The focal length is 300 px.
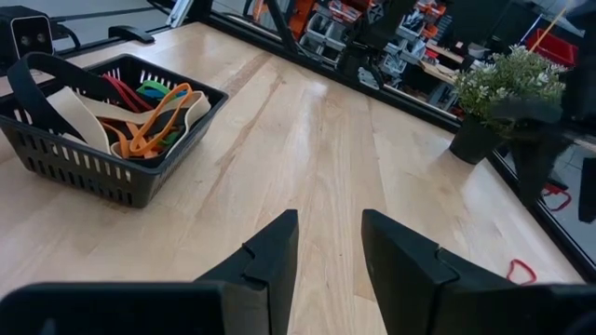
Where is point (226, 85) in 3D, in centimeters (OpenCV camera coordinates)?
(-11.5, -13.3, 47.5)

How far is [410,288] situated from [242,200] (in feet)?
0.76

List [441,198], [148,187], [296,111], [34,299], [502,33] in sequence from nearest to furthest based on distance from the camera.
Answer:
[34,299] → [148,187] → [441,198] → [296,111] → [502,33]

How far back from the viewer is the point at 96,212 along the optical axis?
21.9cm

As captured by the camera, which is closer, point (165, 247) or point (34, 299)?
point (34, 299)

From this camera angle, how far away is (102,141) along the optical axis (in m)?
0.21

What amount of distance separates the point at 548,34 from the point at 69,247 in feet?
16.37

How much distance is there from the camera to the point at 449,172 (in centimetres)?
53.6

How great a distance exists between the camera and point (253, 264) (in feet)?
0.21

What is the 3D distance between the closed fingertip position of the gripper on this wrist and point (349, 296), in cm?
16.4

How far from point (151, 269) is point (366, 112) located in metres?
0.52

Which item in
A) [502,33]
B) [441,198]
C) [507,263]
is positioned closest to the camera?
[507,263]

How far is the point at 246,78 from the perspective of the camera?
0.53 m

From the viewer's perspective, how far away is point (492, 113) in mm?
309

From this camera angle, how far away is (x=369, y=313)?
24.0 cm

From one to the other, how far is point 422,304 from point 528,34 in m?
4.81

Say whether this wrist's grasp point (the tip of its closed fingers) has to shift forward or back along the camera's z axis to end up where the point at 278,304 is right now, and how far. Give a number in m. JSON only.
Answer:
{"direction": "back", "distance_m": 0.041}

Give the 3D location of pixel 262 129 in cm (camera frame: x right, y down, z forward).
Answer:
(-5.0, -5.3, 40.5)

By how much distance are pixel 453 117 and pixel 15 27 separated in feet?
2.71

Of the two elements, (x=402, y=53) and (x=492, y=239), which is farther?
(x=402, y=53)

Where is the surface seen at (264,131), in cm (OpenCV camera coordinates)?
(-4.7, -5.0, 40.2)

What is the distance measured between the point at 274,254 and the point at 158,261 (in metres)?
0.17

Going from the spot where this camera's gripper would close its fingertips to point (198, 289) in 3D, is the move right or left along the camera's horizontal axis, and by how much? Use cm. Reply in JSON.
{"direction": "left", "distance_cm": 2.2}

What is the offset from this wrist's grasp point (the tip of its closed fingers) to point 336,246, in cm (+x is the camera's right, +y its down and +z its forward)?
(2.5, 5.4, 17.7)

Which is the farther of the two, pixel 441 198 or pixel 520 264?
pixel 441 198

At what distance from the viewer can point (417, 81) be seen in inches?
99.05

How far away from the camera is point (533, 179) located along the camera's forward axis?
0.30 meters
